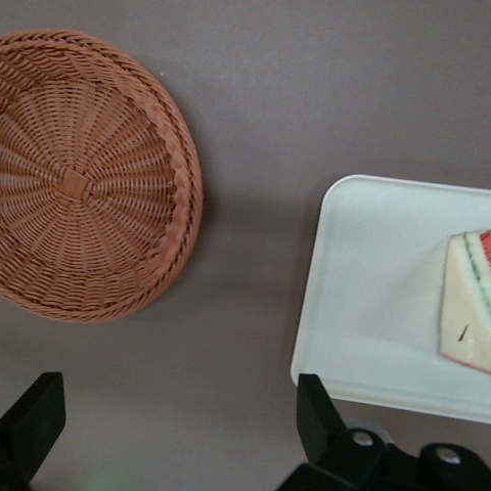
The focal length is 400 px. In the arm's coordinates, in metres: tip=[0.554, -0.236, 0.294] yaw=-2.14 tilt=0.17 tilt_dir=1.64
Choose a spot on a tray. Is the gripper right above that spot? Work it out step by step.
Tray: pixel (368, 322)
Where the gripper would land: (236, 229)
Offset right in the picture ~ 0.152 m
Offset up in the picture ~ -0.108 m
Picture right, in the arm's axes = (cos(yaw), sin(yaw)) = (cos(-2.14), sin(-2.14)) = (-0.539, -0.842)
Picture up, in the arm's axes = (-sin(yaw), cos(yaw)) = (0.842, -0.539)
Move = offset right * picture right + offset up * picture up = 0.152 * (-0.539, -0.842) + (-0.108) * (0.842, -0.539) = (-0.173, -0.070) m
Goal = tip + move = (0.554, -0.236) + (-0.173, -0.070) = (0.381, -0.306) m
Distance to move = sqrt((-0.173)**2 + (-0.070)**2) = 0.187 m
Lined up (within 0.02 m)? 0.187 >= 0.02, so no
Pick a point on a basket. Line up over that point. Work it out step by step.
Basket: pixel (65, 176)
Where the gripper would land: (236, 229)
Offset right in the picture ~ -0.188 m
Offset up in the picture ~ 0.059 m
Picture right, in the arm's axes = (cos(yaw), sin(yaw)) = (cos(-2.14), sin(-2.14)) = (-0.539, -0.842)
Picture up, in the arm's axes = (-sin(yaw), cos(yaw)) = (0.842, -0.539)
Move = offset right * picture right + offset up * picture up = -0.188 * (-0.539, -0.842) + 0.059 * (0.842, -0.539) = (0.151, 0.126) m
Goal = tip + move = (0.554, -0.236) + (0.151, 0.126) = (0.705, -0.110) m
Distance to move = sqrt(0.151**2 + 0.126**2) = 0.197 m
Lined up to begin with (within 0.02 m)? 0.197 >= 0.02, so no
